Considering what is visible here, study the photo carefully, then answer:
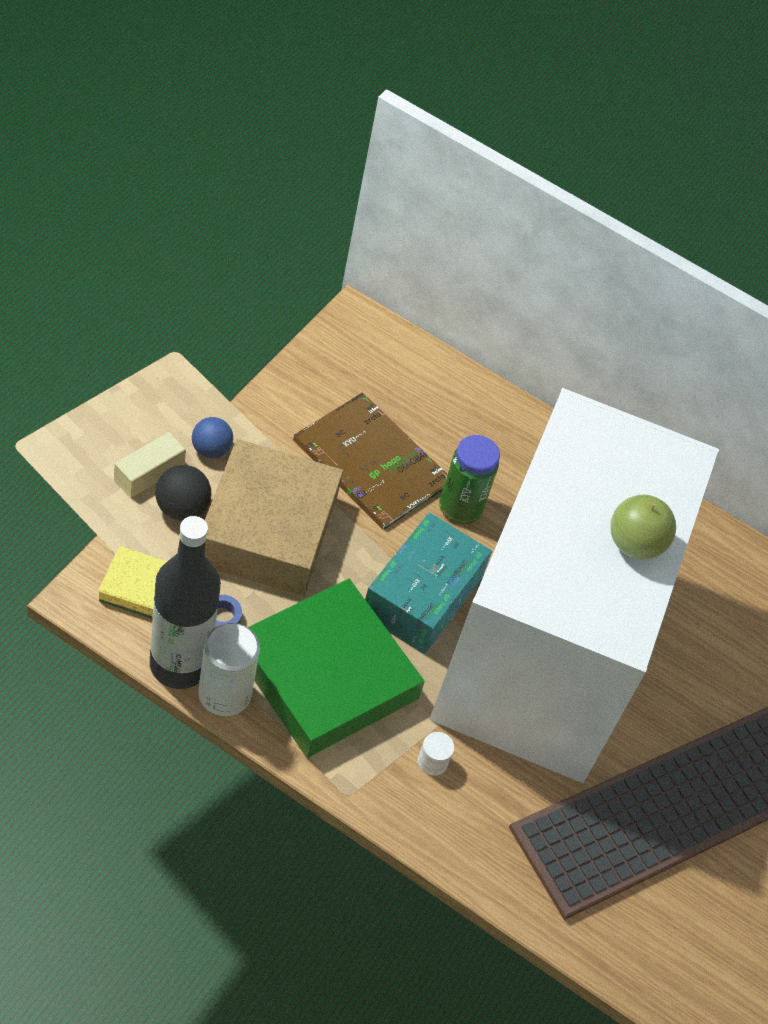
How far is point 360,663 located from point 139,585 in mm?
300

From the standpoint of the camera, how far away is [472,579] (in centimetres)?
216.9

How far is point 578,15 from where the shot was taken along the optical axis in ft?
14.664

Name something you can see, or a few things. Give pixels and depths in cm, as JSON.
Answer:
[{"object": "bottle", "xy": [184, 609], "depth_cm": 192.3}, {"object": "box", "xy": [427, 582], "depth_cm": 214.2}]

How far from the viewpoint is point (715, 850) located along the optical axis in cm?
206.0

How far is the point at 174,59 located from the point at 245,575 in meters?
2.316

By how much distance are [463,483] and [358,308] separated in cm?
40.9

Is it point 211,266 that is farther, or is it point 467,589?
point 211,266

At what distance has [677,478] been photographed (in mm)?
2025

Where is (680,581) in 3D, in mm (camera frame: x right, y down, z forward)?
(406, 95, 2287)

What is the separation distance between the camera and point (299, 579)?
2151 mm

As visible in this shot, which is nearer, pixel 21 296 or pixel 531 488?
pixel 531 488

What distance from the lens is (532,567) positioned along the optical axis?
6.288 feet

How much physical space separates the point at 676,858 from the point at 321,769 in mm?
445

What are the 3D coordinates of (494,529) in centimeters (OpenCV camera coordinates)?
(15.2, 2.4, 229.0)

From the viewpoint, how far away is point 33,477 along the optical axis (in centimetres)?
335.0

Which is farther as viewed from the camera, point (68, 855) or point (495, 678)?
point (68, 855)

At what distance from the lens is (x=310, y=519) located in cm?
217.1
